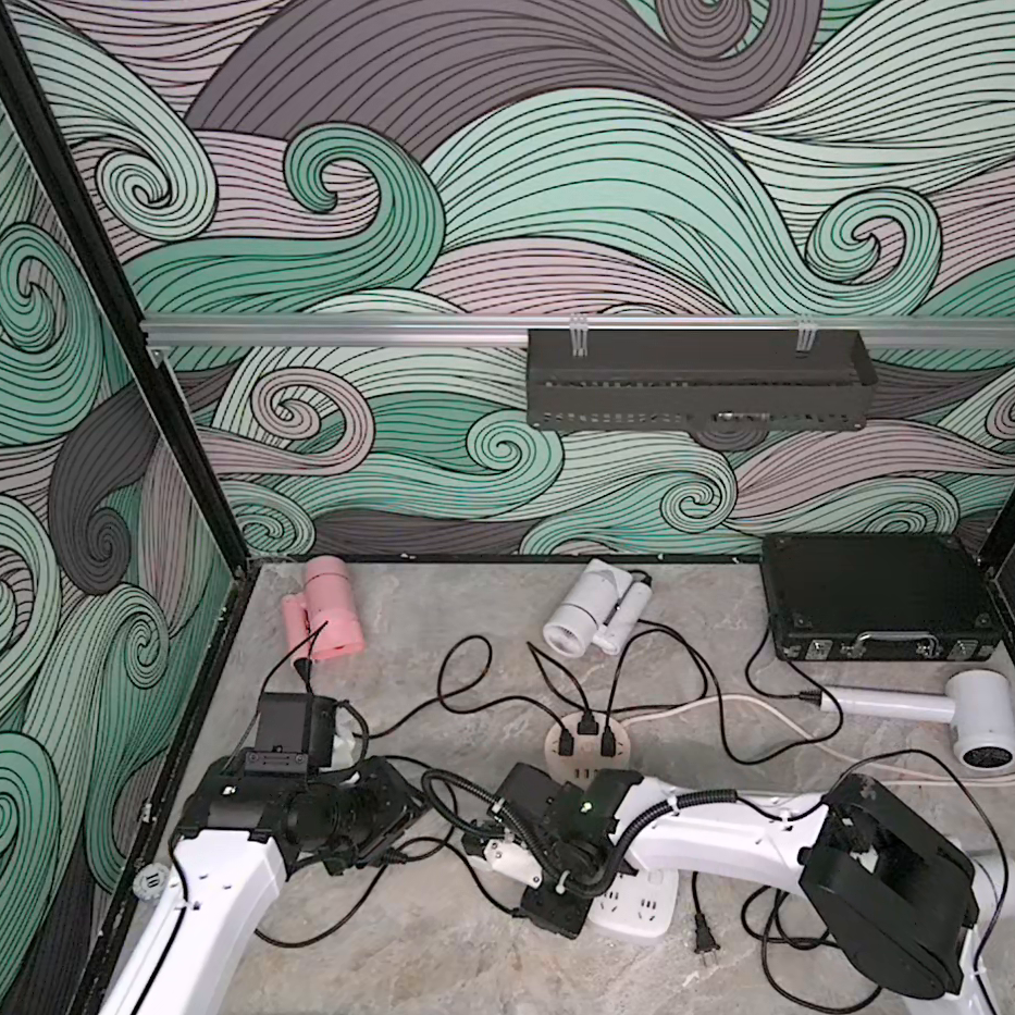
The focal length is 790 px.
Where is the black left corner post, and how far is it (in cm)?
(163, 385), 101.5 cm
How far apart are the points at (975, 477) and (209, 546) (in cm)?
114.5
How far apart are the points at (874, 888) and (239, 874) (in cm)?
40.5
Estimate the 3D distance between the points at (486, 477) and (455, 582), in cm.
16.8
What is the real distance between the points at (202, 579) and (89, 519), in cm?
27.5
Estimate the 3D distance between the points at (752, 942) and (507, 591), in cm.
60.4
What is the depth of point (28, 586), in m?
0.814
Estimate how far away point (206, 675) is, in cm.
114.8
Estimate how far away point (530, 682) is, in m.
1.088
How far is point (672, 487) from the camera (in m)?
1.189
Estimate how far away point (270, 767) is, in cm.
62.2
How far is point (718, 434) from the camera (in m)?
1.122
